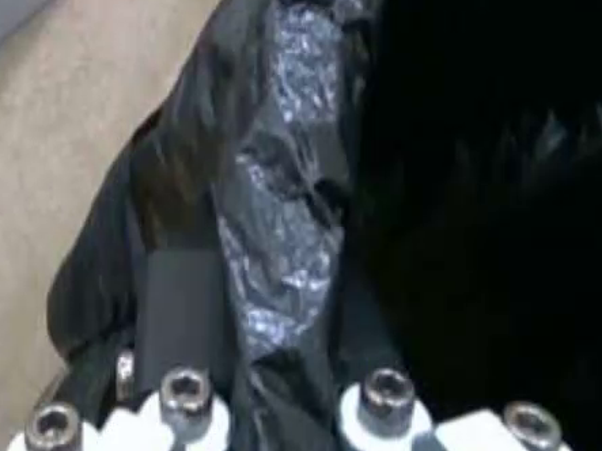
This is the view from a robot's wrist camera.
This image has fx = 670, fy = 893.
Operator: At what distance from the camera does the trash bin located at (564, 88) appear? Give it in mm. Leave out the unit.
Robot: 228
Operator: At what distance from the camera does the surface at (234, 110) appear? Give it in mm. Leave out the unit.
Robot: 126
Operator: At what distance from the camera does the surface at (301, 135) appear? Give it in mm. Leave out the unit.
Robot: 117
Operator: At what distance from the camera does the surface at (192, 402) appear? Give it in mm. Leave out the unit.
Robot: 94
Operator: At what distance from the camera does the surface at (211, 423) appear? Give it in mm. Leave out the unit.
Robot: 96
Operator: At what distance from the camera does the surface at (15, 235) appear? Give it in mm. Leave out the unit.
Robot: 539
